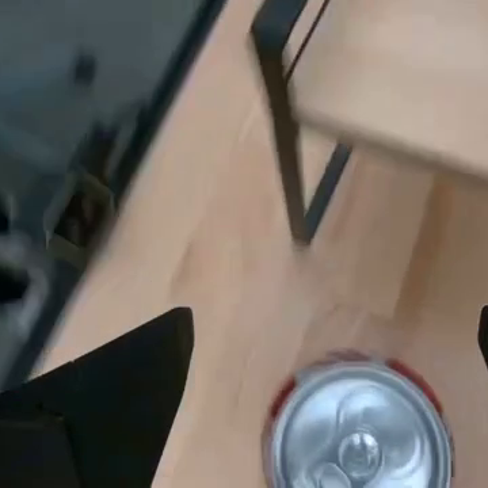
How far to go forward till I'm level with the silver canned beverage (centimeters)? 1.5 cm
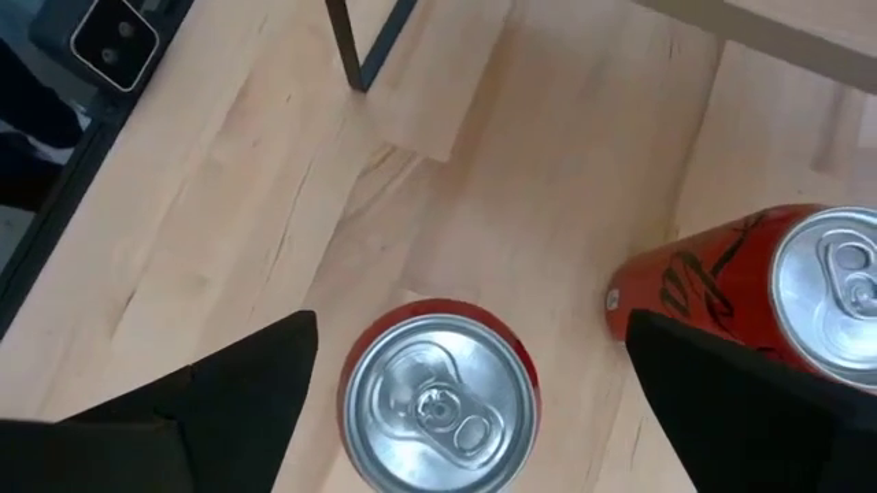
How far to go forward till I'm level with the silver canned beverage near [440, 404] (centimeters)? 0.6 cm
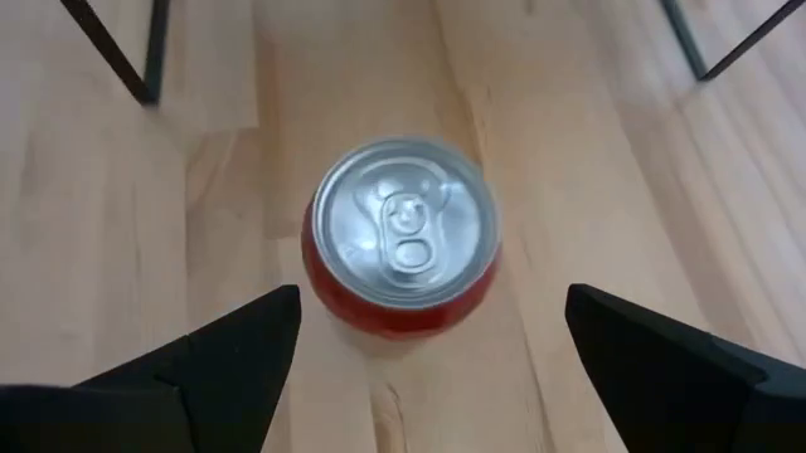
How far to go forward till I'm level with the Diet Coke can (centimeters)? 1.9 cm
